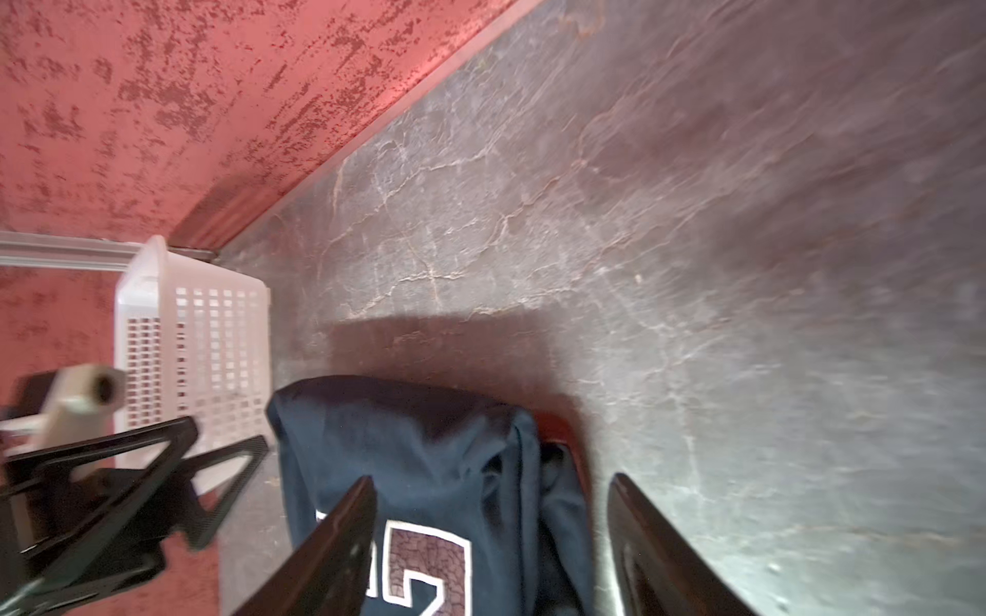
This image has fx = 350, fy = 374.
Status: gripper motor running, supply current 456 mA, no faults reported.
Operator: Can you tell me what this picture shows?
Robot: A dark gripper is held over a navy cloth with white markings, which lies on a grey veined surface near a white perforated basket and a reddish wall.
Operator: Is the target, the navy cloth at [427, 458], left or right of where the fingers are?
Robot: left
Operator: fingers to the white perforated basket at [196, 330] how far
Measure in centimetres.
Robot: 38.8 centimetres
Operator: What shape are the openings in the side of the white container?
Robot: Small and roughly rectangular
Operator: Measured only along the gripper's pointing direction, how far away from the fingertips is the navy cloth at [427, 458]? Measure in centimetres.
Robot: 6.7 centimetres
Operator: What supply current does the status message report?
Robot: The status message reports a supply current of 456 mA.
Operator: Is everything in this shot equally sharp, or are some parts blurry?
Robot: Some parts are blurry, especially the dark gripper parts close to the camera.
